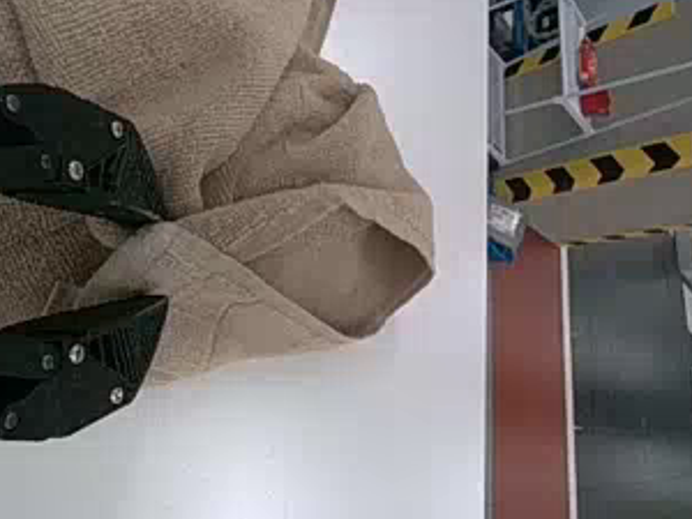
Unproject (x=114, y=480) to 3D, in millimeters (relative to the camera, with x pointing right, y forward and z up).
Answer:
(-99, 211, -95)

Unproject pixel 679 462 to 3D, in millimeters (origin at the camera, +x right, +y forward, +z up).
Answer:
(2941, 4436, -1794)

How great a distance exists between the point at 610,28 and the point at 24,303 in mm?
2567

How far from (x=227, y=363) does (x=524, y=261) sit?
2.490m

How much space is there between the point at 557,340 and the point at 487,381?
835 mm

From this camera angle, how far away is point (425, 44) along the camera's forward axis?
46.2 cm

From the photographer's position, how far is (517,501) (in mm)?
2156

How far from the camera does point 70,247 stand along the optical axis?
21.1 centimetres

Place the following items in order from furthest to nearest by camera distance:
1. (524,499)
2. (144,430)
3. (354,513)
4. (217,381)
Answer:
1. (524,499)
2. (354,513)
3. (217,381)
4. (144,430)

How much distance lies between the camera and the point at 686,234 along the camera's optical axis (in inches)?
232.43

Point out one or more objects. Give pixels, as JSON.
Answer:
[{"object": "towel", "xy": [245, 111]}]

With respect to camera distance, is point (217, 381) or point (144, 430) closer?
point (144, 430)

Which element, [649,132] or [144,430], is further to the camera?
[649,132]

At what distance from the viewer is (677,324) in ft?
17.073

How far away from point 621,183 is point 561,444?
53.56 inches

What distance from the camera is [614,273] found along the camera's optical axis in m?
3.728

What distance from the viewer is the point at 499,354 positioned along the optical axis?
7.245 ft

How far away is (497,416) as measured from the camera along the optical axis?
6.924 ft
